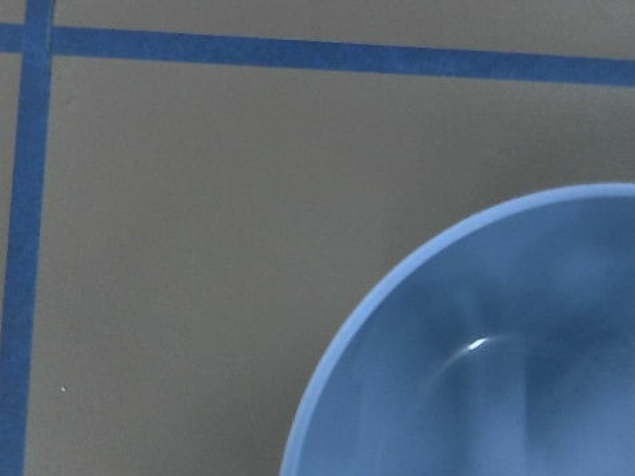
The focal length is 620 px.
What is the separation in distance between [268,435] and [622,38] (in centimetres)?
18.1

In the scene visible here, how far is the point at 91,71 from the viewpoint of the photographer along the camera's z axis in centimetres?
20.6

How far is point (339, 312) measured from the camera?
20.5 cm

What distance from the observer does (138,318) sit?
0.202 m

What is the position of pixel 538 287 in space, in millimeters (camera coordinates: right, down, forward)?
(67, 15, 187)

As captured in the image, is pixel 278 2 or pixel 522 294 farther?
pixel 278 2

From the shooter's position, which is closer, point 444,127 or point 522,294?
point 522,294

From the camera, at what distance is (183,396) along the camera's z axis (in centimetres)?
20.1

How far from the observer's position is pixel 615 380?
197 mm

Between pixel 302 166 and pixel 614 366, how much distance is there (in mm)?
120

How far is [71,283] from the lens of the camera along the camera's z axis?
0.202m

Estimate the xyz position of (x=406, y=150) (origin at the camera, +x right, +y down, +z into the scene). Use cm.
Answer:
(3.0, -3.0, 20.9)

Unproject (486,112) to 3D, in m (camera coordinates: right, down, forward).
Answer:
(0.057, -0.043, 0.210)

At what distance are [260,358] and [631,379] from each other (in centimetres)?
11.9

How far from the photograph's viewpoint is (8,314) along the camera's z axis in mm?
200

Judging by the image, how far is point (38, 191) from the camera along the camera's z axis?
203 mm

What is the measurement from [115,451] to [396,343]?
0.097 meters

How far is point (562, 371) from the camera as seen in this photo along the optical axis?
0.197 metres

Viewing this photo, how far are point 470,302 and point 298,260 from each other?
0.057 m
